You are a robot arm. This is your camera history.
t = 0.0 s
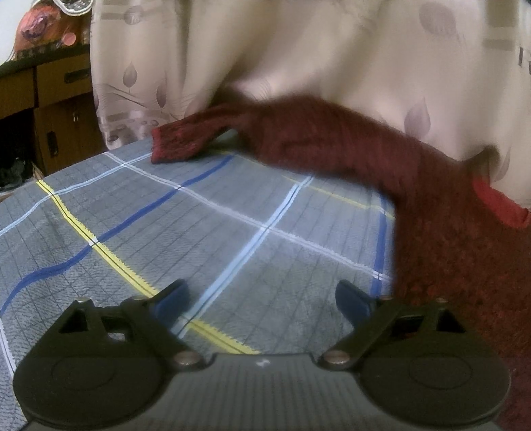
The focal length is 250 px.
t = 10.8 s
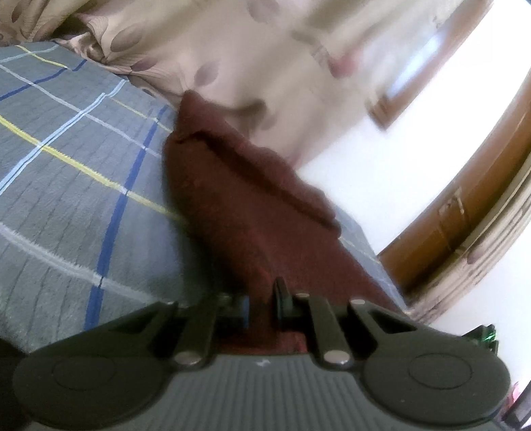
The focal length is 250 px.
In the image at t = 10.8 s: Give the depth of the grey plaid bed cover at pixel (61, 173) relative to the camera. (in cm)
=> Approx. 16.8 cm
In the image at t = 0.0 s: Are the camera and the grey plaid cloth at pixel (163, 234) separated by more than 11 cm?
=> Yes
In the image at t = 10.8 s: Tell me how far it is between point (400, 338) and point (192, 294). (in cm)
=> Approx. 16.5 cm
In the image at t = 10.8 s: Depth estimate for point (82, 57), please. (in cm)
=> Approx. 32.3 cm
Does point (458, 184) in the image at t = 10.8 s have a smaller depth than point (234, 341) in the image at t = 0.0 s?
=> No
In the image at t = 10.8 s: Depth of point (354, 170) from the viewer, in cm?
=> Approx. 80.7 cm
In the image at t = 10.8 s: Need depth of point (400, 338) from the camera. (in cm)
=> Approx. 6.0 cm
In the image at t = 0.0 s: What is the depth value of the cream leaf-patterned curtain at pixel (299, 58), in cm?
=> Approx. 37.6 cm
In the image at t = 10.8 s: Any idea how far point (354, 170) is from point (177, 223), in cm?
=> Approx. 70.6 cm
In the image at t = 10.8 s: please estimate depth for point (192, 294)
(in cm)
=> Approx. 18.9 cm
